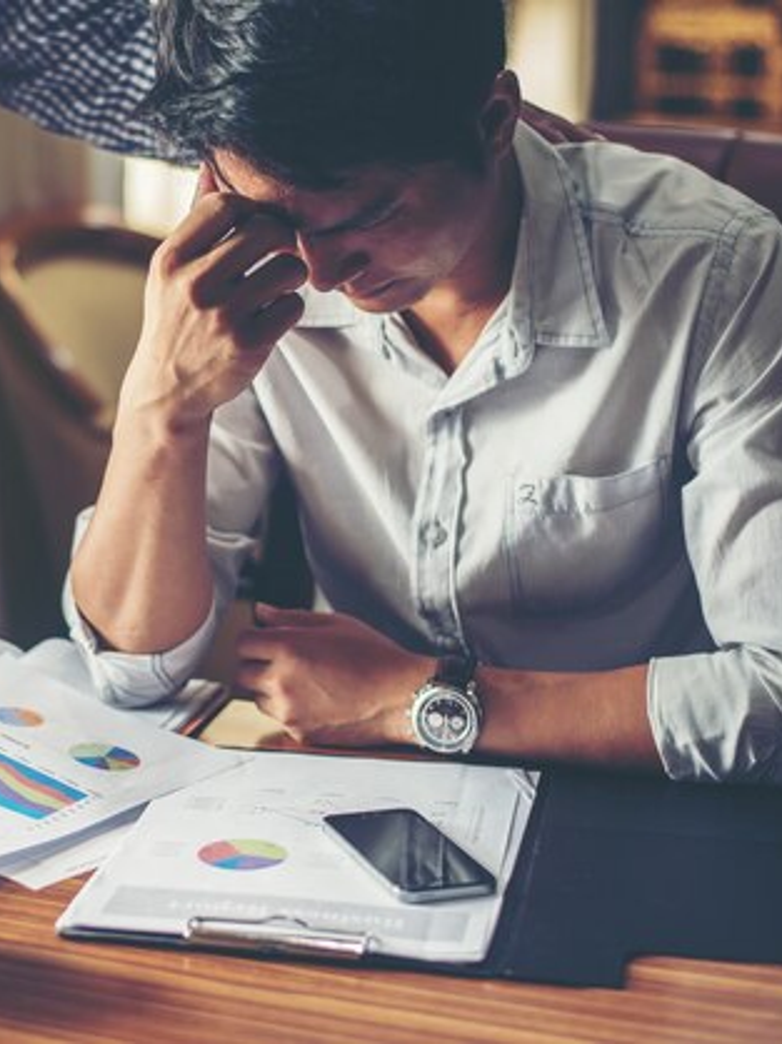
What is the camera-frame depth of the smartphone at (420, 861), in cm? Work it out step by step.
Opposite edges: (324, 818), (496, 891)
True span across the view ~ 11.7 cm
Span in the image = sqrt((496 - 324)**2 + (891 - 818)**2) = 187 px
Focal length ~ 1740 px
Depth = focal length * true span / span in the image = 1740 * 11.7 / 187 = 108.9 cm
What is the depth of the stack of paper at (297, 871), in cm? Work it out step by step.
Opposite edges: (110, 850), (510, 880)
True span across the view ~ 25.4 cm
Span in the image = sqrt((510 - 110)**2 + (880 - 850)**2) = 401 px
Depth = focal length * true span / span in the image = 1740 * 25.4 / 401 = 110.2 cm
